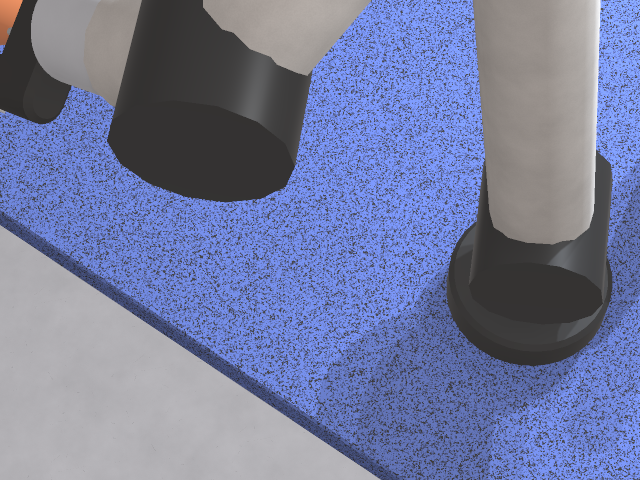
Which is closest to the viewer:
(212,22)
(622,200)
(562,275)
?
(212,22)

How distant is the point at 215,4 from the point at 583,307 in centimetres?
48.1

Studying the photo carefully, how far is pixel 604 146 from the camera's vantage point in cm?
137.6

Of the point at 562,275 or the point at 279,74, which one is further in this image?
the point at 562,275

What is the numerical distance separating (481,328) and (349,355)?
0.349 feet

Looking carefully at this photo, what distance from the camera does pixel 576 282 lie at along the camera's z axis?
116.8cm

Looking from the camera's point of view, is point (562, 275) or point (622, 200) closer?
point (562, 275)

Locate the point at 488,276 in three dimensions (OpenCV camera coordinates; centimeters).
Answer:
(12.1, 2.6, 118.0)

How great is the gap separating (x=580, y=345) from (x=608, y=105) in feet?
0.77

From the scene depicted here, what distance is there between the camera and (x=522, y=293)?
1195 mm

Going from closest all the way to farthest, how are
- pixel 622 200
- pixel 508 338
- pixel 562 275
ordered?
1. pixel 562 275
2. pixel 508 338
3. pixel 622 200

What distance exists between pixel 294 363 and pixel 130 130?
19.02 inches

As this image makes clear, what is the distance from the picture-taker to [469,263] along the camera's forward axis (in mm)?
1285

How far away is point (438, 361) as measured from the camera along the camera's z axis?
4.211ft

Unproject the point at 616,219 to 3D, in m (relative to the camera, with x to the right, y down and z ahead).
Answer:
(0.242, -0.017, 1.343)

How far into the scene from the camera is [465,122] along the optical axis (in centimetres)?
138.7

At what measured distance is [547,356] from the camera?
1.26 m

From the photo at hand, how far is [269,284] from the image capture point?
1315 millimetres

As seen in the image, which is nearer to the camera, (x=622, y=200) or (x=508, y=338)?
(x=508, y=338)

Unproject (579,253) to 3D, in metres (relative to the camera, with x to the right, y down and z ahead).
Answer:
(0.184, 0.010, 1.163)

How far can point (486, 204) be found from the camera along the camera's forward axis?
3.949 ft

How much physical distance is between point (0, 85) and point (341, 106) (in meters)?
0.48

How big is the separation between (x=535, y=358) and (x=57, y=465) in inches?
37.45
